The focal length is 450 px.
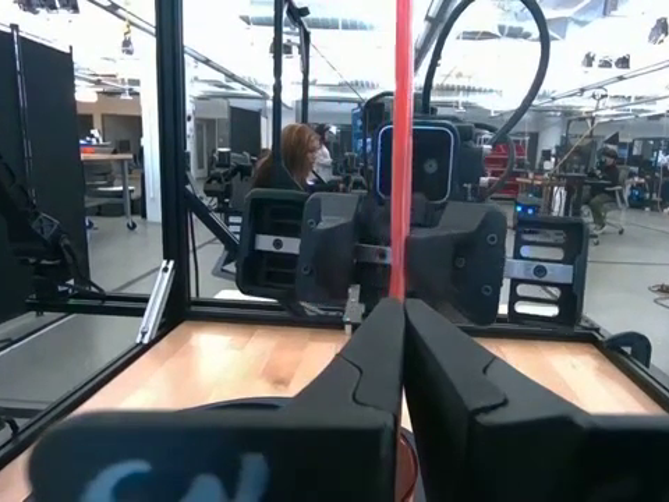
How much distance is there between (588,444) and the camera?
0.033 m

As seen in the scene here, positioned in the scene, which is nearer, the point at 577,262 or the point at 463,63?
the point at 577,262

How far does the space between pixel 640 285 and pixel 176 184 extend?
4260 mm

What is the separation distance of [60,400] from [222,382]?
0.191m

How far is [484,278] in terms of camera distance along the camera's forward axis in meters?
0.197

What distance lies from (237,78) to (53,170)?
7.767 feet

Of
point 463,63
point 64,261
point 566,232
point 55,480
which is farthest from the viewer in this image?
point 463,63

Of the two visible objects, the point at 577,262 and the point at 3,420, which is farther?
the point at 3,420

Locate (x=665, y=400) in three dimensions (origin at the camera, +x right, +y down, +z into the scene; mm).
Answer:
(447, 203, 577)

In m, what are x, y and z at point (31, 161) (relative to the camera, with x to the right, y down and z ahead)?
(-1.821, -0.542, 2.783)

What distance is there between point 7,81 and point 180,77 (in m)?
2.463

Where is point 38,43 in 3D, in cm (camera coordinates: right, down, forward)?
(-177.8, -124.6, 277.0)

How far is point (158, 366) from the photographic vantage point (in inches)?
26.75

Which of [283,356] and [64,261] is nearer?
[283,356]

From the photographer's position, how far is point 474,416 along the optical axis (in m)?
0.056

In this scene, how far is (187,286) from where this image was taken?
0.836 metres

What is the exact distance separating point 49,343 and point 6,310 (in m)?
0.412

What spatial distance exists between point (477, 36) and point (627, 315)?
306.0 centimetres

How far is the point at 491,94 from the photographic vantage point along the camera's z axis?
4648 mm

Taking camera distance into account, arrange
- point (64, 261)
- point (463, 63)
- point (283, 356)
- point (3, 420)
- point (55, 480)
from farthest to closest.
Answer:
point (463, 63)
point (64, 261)
point (283, 356)
point (3, 420)
point (55, 480)

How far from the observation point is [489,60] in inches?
178.76

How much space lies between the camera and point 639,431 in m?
0.032

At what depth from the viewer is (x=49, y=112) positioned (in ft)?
9.510
